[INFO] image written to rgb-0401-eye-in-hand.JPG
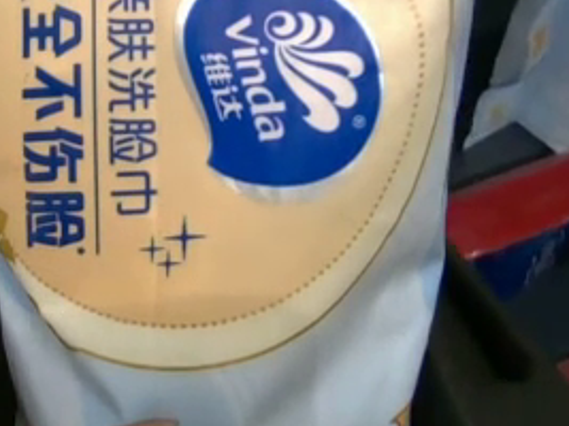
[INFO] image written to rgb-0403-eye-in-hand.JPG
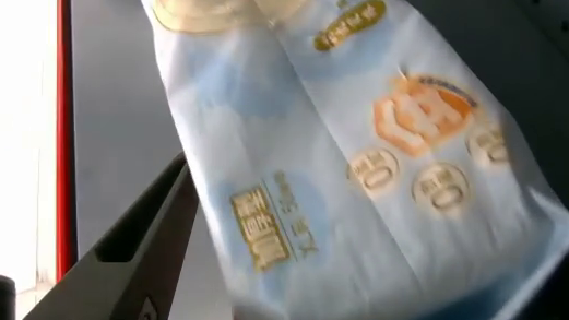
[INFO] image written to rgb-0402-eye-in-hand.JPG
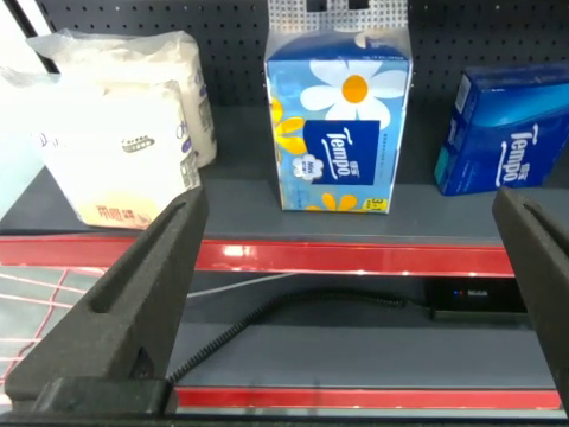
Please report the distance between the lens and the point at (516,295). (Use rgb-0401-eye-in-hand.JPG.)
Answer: It's 83.6 centimeters away.
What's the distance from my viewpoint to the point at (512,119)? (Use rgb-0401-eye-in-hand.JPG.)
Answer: About 43.6 centimeters.
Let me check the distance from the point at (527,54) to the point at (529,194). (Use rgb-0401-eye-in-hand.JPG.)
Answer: approx 7.5 centimeters
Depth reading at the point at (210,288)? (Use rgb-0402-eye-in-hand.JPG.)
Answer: Depth: 86.9 centimeters.
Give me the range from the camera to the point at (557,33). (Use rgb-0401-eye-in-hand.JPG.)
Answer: 39.5 centimeters.
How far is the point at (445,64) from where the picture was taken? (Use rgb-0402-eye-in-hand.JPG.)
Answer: Maybe 57.9 centimeters.
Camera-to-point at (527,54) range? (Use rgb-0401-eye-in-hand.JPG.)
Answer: The depth is 41.3 centimeters.
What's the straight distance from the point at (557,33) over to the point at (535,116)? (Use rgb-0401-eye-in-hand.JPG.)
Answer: Roughly 5.0 centimeters.
